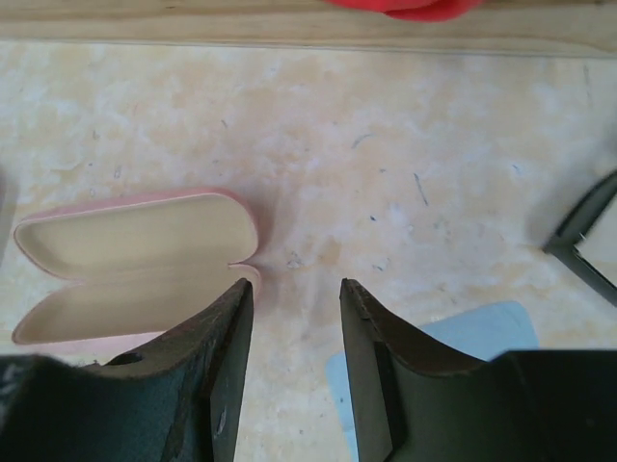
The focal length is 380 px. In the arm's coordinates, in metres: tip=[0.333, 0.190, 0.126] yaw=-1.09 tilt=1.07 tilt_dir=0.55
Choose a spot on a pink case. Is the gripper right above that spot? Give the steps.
Pink case: at (147, 259)
Going straight down, the gripper lands at: (321, 294)
Error right in the image ~ -0.127 m
Error up in the image ~ 0.025 m
Image right, in the arm's axes = (cos(yaw), sin(yaw)) = (cos(-1.09), sin(-1.09)) = (0.462, -0.887)
Image up, in the arm's axes = (-sin(yaw), cos(yaw)) = (0.887, 0.462)
Move = error right * image right + error up * image up = -0.127 * (0.462, -0.887) + 0.025 * (0.887, 0.462) = (-0.036, 0.124) m
New position = tip + move = (0.333, 0.190) + (-0.036, 0.124) = (0.297, 0.314) m
Length of the move = sqrt((-0.036)**2 + 0.124**2) = 0.129 m
Lined up (within 0.02 m)? 0.129 >= 0.02, so no
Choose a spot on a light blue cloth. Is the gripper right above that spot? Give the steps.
Light blue cloth: at (483, 332)
Going straight down, the gripper lands at: (321, 294)
Error right in the image ~ 0.106 m
Error up in the image ~ -0.025 m
Image right, in the arm's axes = (cos(yaw), sin(yaw)) = (cos(-1.09), sin(-1.09)) = (0.462, -0.887)
Image up, in the arm's axes = (-sin(yaw), cos(yaw)) = (0.887, 0.462)
Move = error right * image right + error up * image up = 0.106 * (0.462, -0.887) + (-0.025) * (0.887, 0.462) = (0.027, -0.106) m
New position = tip + move = (0.333, 0.190) + (0.027, -0.106) = (0.360, 0.084) m
Length of the move = sqrt(0.027**2 + (-0.106)**2) = 0.109 m
Lined up (within 0.02 m)? 0.109 >= 0.02, so no
